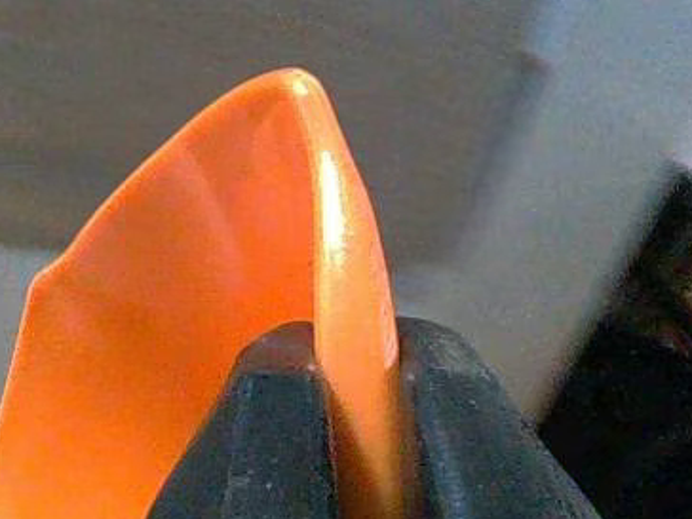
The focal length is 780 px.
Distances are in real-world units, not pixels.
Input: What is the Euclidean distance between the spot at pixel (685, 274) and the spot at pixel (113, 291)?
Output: approx. 372 millimeters
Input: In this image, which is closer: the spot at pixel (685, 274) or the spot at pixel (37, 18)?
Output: the spot at pixel (37, 18)
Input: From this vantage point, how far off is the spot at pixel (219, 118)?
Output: approx. 130 millimeters
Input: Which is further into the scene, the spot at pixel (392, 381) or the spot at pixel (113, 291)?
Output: the spot at pixel (113, 291)
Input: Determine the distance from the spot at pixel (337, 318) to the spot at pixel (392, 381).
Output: approx. 8 millimeters
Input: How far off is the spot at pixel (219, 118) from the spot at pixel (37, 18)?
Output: approx. 245 millimeters
